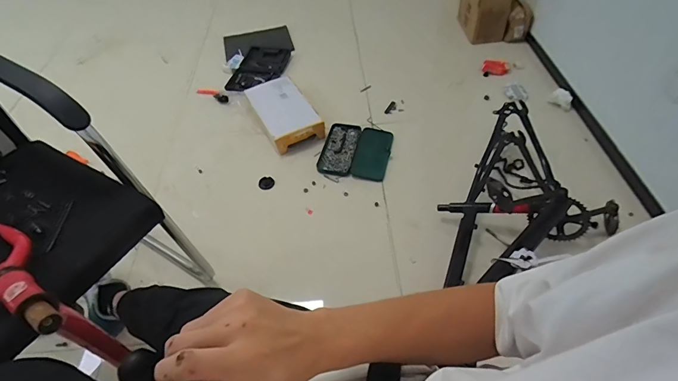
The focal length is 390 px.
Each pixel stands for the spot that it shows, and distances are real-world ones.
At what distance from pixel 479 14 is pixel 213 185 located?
4.623 feet

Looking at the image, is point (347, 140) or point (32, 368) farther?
point (347, 140)

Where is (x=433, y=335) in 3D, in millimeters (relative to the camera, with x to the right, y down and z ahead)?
(88, 136, 363)

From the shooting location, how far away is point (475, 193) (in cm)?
114.2

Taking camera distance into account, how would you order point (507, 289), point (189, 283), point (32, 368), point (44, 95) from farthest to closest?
point (189, 283) → point (44, 95) → point (32, 368) → point (507, 289)

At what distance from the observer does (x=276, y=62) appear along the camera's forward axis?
1.810m

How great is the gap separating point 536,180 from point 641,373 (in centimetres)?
116.1

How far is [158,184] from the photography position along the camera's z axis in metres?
1.419

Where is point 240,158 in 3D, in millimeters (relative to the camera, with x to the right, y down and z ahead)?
(-370, -120, 1462)

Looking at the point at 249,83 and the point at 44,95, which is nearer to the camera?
the point at 44,95

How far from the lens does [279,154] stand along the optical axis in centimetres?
143.0

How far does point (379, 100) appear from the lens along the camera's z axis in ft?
5.426

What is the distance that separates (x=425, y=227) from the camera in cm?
117.6

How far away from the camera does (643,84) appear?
1055 mm

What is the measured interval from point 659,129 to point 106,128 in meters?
1.966

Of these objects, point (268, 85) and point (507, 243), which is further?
point (268, 85)

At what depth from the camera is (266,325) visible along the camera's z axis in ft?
0.960

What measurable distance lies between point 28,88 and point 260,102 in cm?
99.2

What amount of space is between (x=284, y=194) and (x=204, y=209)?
0.279 m

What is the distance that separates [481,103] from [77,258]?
1441 mm

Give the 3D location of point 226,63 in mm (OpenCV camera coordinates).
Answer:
(-527, -597, 1820)

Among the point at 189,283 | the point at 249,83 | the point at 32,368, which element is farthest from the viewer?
the point at 249,83

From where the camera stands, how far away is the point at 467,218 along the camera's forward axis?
1.152 meters
